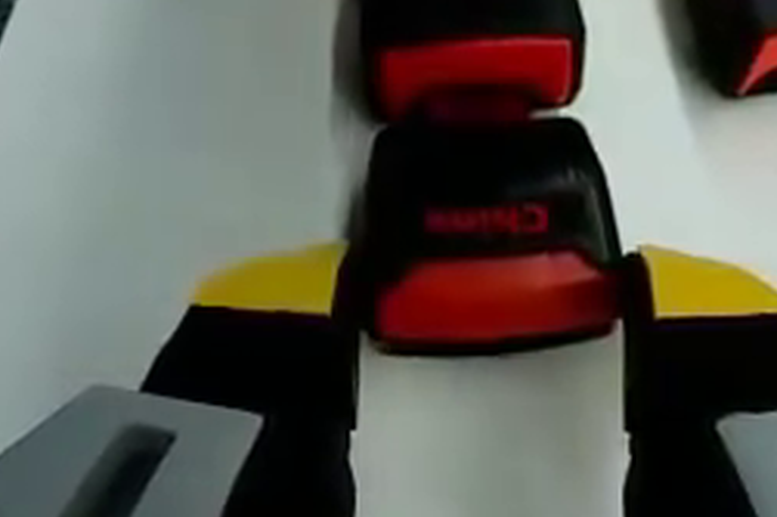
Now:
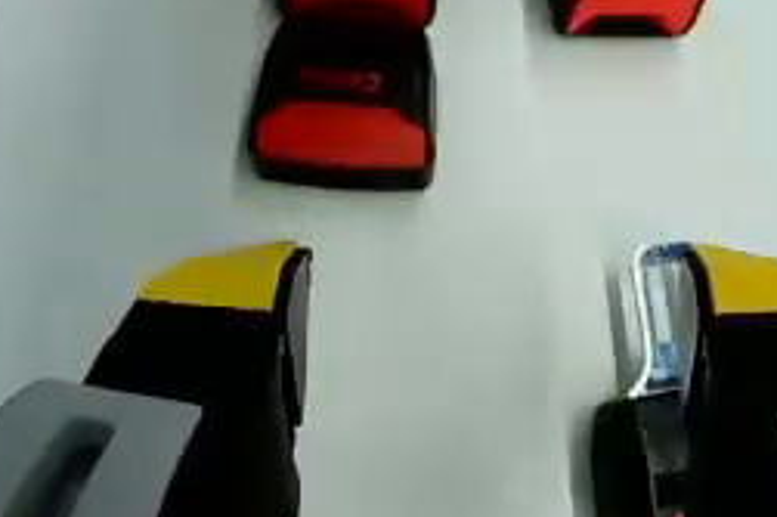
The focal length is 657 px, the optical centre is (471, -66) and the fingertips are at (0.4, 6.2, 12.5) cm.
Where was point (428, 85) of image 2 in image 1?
[605, 199]
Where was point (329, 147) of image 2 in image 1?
[480, 309]
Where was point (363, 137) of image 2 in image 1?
[532, 293]
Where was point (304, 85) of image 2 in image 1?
[437, 236]
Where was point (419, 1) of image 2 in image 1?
[556, 77]
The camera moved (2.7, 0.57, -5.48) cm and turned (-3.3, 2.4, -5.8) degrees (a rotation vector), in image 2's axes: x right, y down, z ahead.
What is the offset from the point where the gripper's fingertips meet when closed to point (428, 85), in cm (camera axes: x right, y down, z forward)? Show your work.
Same point in image 1: (605, 199)
Lens distortion: noticeable, but triangulation still works here
Corrected for the turn = (605, 199) rotated by (3.3, -2.4, 5.8) degrees = (549, 165)
Parallax in x = 549 − 428 = 121 px
Pixels from centre = 549 − 471 = 78 px
Depth = (focal length × move right − pixels from centre × move ahead) / parallax = (657 × 2.7 − 78 × (-5.48)) / 121 = (1773.9 − (-427.44)) / 121 = 2201.34 / 121 = 18.2 cm
Right of the camera = (x − centre x) × depth / focal length = (428 − 471) × 18.2 / 657 = -1.2 cm
Down from the camera = (y − centre y) × depth / focal length = (85 − (-66)) × 18.2 / 657 = 4.2 cm
From the fingertips = (right, down, depth) − fingertips = (-1.2, 4.2, 18.2) − (0.4, 6.2, 12.5) = (-1.6, -2.0, 5.7) cm
Between the fingers? no
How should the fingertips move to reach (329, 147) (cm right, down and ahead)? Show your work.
Same point in image 1: (480, 309)
Lens distortion: too large to triangulate
Depth by eye ≈ 16.4 cm
Right of the camera ≈ -3.8 cm
Down from the camera ≈ 5.6 cm
From the fingertips = (right, down, depth) − fingertips = (-3.8, 5.6, 16.4) − (0.4, 6.2, 12.5) = (-4.2, -0.6, 3.9) cm
Between the fingers? no
